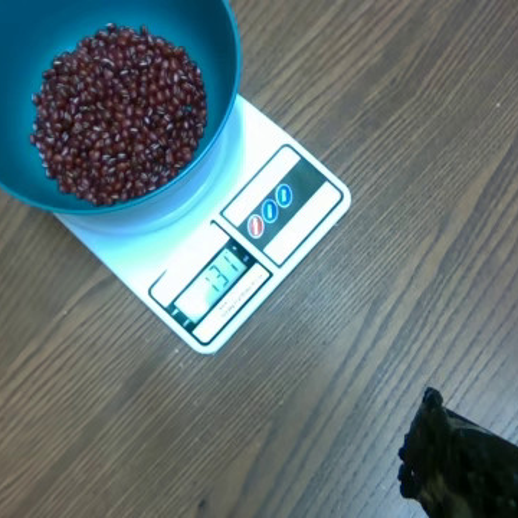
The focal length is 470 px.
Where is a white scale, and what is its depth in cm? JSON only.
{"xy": [202, 249], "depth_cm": 32.1}
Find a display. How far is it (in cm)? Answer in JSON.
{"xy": [225, 271], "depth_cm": 32.1}
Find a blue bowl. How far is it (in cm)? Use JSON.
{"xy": [20, 30], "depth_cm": 30.1}
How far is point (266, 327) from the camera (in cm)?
32.8
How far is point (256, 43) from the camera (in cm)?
36.0
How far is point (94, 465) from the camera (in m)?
0.329
